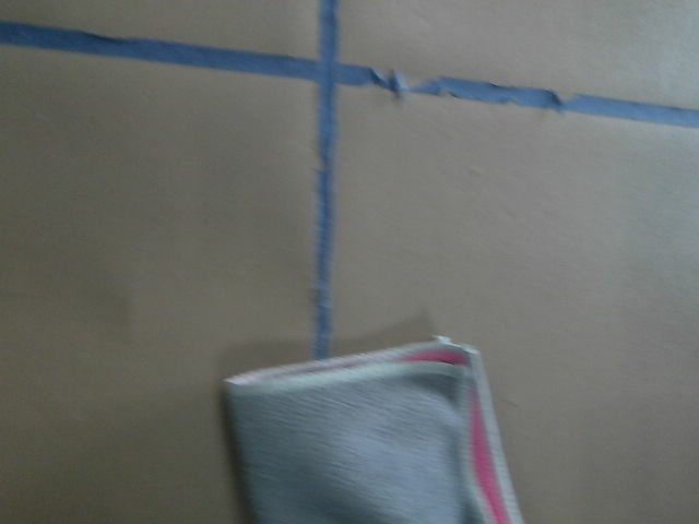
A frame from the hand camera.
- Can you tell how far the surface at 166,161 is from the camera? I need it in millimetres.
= 245
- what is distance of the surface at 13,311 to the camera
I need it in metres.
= 0.236
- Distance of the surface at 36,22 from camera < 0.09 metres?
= no
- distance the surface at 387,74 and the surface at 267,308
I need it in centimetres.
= 13.4
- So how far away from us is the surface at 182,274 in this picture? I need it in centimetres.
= 24.8
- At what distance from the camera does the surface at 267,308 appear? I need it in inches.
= 10.1
